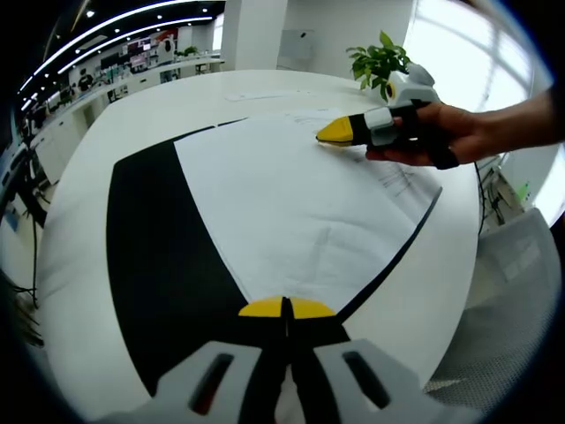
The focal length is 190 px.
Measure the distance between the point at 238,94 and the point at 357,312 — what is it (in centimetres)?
53.7

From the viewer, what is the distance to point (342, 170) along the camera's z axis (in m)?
0.223

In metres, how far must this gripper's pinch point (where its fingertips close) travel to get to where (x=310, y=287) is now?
0.020

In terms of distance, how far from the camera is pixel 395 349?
100 millimetres

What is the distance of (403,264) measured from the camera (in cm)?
15.4

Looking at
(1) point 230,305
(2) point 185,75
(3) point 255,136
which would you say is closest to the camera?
(1) point 230,305

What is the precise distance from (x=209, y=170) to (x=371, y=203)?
7.33 inches

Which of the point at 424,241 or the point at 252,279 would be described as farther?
the point at 424,241

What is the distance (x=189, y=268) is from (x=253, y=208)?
0.260ft

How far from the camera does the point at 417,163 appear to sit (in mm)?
182

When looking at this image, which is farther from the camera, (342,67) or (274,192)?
(342,67)

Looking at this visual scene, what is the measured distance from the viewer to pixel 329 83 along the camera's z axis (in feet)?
2.527

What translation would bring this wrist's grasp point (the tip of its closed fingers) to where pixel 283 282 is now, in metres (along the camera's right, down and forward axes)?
(-0.004, -0.007, 0.014)

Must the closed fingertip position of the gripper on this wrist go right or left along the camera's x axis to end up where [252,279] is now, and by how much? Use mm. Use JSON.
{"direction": "left", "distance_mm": 27}

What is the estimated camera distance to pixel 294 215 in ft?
0.555

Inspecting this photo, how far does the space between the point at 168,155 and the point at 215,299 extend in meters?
0.207

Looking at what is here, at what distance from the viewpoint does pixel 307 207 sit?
0.178m

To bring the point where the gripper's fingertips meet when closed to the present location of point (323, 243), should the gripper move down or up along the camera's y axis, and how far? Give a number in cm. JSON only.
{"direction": "up", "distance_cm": 3.2}

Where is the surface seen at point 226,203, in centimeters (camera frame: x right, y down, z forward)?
(-5.5, -0.8, 17.1)

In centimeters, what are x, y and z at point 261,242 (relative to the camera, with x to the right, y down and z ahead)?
(-1.9, 2.5, 14.9)

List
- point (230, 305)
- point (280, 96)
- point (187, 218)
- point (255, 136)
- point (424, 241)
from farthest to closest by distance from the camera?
point (280, 96), point (255, 136), point (424, 241), point (187, 218), point (230, 305)

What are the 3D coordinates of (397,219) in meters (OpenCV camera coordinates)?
(0.126, 0.008, 0.180)

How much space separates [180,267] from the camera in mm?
126

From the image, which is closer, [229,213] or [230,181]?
[229,213]

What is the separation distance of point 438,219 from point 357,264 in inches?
7.27

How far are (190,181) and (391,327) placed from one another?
0.799 ft

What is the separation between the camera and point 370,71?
575 millimetres
